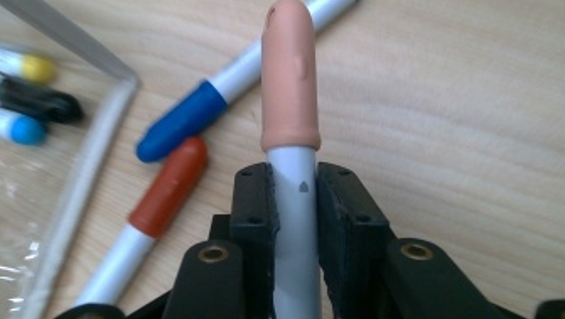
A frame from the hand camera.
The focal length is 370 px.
From the lens, point (x=51, y=16) is about 0.134 m away.
From the lens, point (x=113, y=156) is about 0.177 m away.
From the lens, point (x=117, y=166) is about 0.176 m away.
From the lens, point (x=73, y=135) is about 0.181 m away.
From the lens, point (x=560, y=5) is about 0.177 m away.
From the lens, point (x=366, y=142) is about 0.168 m away.
